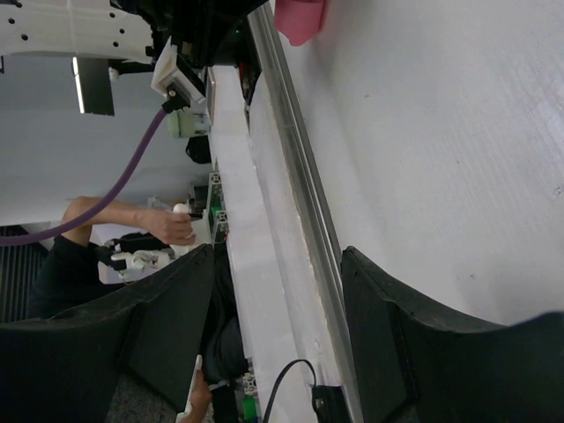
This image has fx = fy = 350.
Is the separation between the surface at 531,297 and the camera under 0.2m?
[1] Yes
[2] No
[1] Yes
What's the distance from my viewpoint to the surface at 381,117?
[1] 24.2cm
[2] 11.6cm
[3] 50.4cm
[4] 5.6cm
[1] 24.2cm
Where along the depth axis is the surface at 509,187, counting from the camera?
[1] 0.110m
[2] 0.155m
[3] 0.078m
[2] 0.155m
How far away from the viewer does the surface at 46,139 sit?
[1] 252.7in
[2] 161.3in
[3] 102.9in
[3] 102.9in
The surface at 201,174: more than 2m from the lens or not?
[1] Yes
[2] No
[1] Yes
